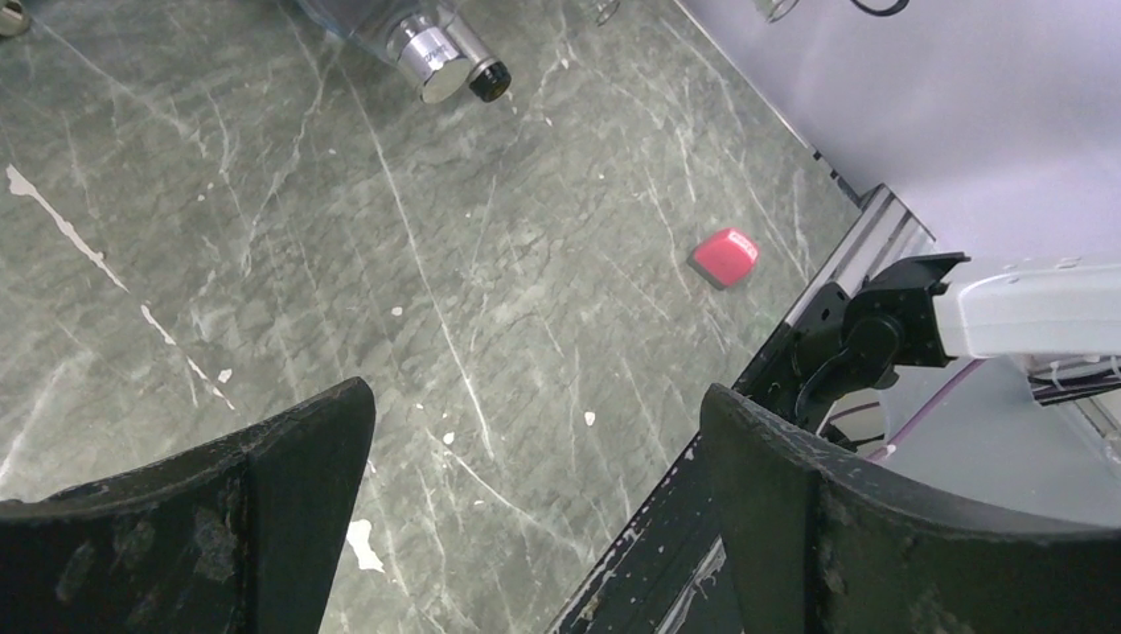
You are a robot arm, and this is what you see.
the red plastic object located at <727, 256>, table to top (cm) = 5.2
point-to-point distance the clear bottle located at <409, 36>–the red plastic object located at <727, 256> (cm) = 30.7
